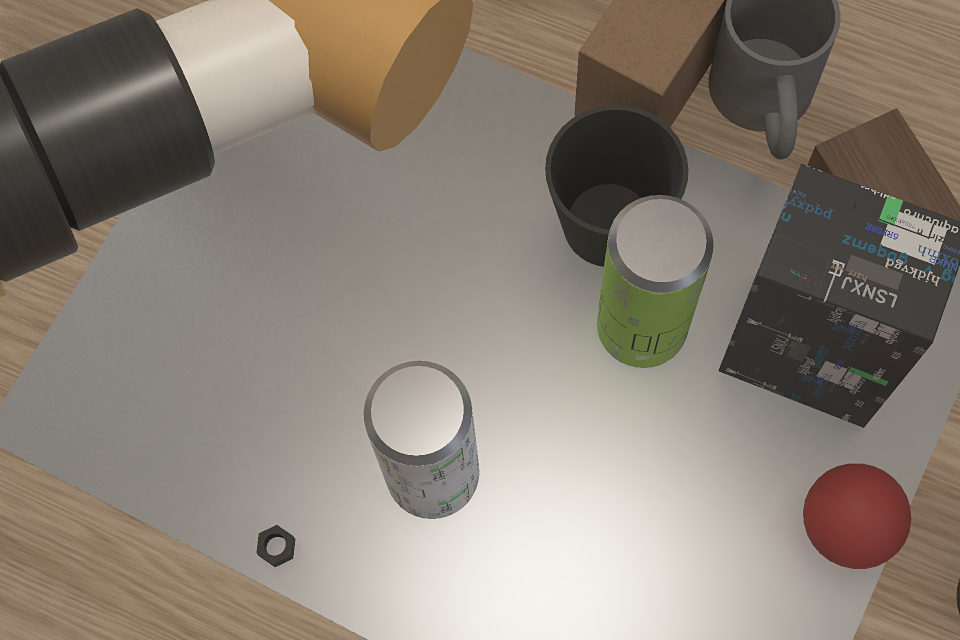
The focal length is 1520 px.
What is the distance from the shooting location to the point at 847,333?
74.9 cm

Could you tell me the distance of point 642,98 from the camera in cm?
86.3

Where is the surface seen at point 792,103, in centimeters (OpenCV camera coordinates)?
(17.6, -12.2, 85.3)

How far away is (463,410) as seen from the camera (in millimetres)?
735

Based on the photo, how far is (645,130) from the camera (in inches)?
33.71

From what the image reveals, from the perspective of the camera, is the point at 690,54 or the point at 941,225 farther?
the point at 690,54

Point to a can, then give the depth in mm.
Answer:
[652,279], 754 mm

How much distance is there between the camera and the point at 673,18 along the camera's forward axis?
2.827ft

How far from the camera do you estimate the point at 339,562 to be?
0.85 metres

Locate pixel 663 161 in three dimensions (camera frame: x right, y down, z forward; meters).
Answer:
(0.104, -0.090, 0.863)

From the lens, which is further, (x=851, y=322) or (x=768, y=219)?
(x=768, y=219)

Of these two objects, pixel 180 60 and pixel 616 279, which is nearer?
pixel 180 60

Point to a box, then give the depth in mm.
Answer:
(844, 297), 726 mm

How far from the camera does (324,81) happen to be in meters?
0.58

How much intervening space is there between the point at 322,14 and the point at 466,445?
0.26 meters

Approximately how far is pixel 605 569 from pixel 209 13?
40.5cm

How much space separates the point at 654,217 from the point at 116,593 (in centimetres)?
36.4

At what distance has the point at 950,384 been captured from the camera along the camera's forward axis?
871 mm

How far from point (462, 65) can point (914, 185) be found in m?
0.28
